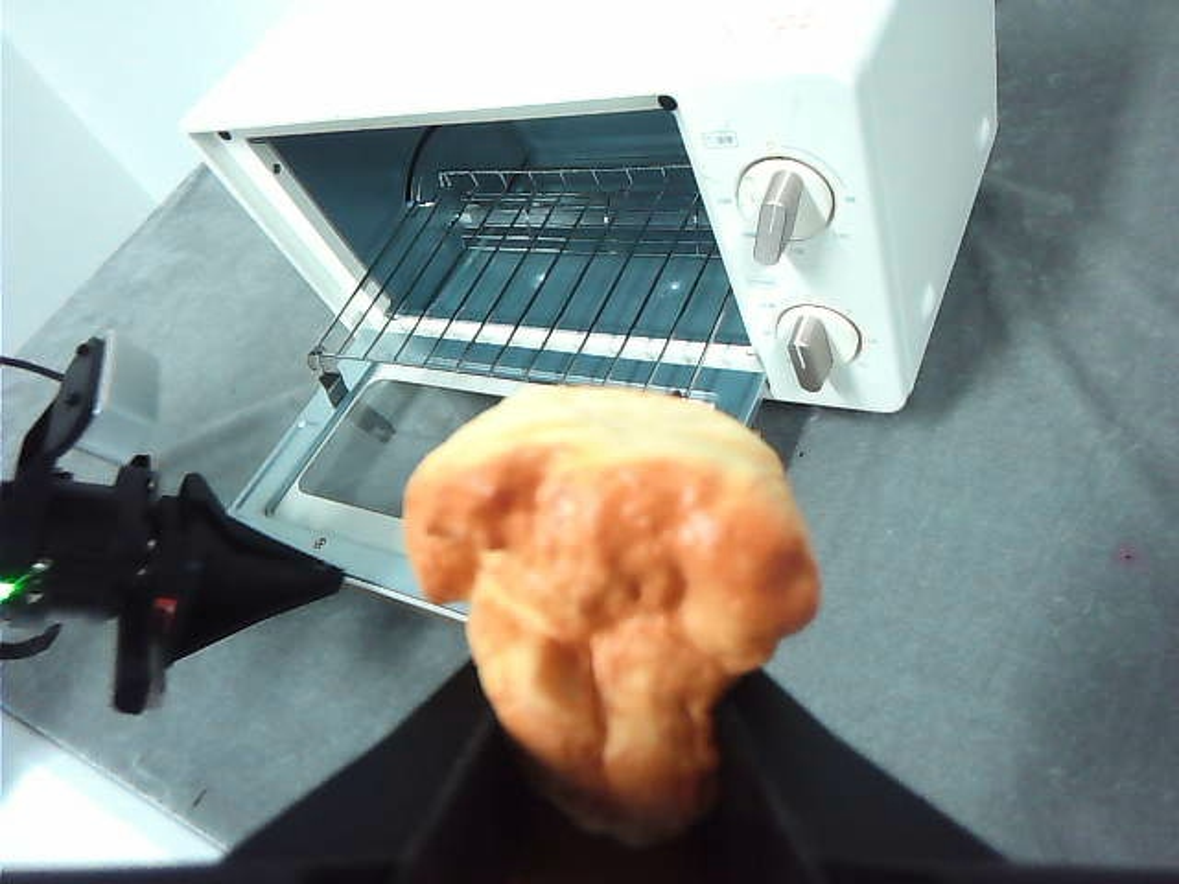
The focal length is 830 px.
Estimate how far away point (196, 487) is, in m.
0.407
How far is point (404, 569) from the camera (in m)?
0.454
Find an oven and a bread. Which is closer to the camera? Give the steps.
Oven: pixel (848, 166), depth ≈ 28.3 cm
Bread: pixel (612, 597), depth ≈ 8.3 cm
Compare the depths: 8.3 < 28.3
Answer: bread
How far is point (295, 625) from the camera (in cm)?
47.7
